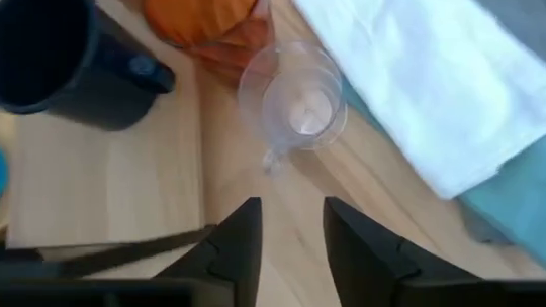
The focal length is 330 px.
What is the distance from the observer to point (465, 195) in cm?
24.1

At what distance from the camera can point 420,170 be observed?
25.5cm

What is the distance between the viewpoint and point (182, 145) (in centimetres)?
27.7

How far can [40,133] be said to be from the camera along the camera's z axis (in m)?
0.32

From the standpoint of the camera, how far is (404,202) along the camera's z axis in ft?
0.90

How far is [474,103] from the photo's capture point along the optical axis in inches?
9.87

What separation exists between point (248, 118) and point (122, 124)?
11.3cm

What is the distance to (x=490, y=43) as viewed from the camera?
25.8 cm

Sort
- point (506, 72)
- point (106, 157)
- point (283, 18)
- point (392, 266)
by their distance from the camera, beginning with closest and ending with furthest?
point (392, 266), point (506, 72), point (106, 157), point (283, 18)

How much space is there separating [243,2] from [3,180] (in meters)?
0.34

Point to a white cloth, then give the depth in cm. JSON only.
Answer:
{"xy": [431, 81], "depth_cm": 26.5}

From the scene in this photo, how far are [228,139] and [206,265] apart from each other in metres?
0.26

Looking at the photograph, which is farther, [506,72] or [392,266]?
[506,72]

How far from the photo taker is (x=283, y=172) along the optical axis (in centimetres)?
30.1

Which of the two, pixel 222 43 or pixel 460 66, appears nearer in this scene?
pixel 222 43

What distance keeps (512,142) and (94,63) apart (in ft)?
0.96

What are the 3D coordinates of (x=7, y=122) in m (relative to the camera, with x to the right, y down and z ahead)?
(-0.310, -0.036, 0.372)

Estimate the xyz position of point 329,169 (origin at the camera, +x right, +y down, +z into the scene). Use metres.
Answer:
(0.050, 0.014, 0.293)
